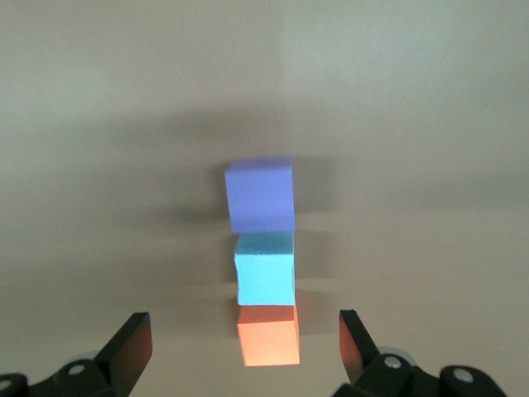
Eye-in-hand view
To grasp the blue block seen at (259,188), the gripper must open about 2.3in.
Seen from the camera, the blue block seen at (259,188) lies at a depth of 11.1in.
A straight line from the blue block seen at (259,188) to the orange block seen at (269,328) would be 6.3in long.
